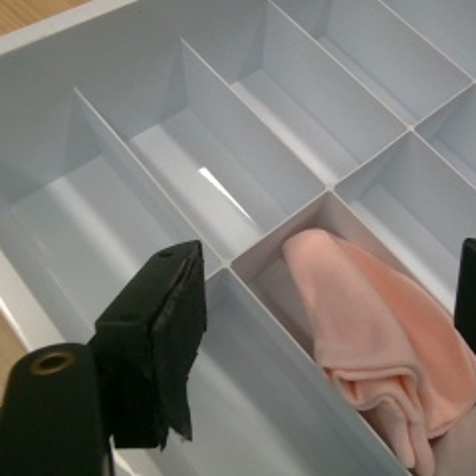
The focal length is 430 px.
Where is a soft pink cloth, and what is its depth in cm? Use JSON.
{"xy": [395, 357], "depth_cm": 14.8}
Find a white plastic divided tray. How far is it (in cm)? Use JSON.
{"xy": [284, 74], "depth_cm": 27.1}
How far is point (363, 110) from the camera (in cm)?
23.7
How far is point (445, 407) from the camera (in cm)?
18.1
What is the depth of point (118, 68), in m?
0.206
